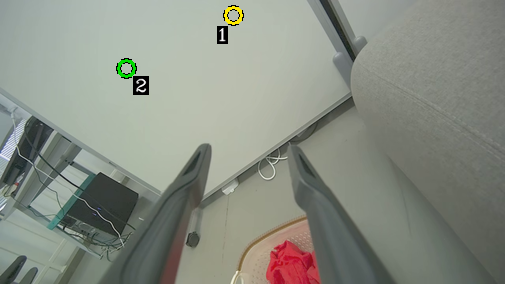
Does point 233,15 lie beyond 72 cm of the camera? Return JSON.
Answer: {"result": false}
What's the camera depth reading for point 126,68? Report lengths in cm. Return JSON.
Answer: {"result_cm": 62.6}
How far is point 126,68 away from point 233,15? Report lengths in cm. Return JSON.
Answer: {"result_cm": 38.8}
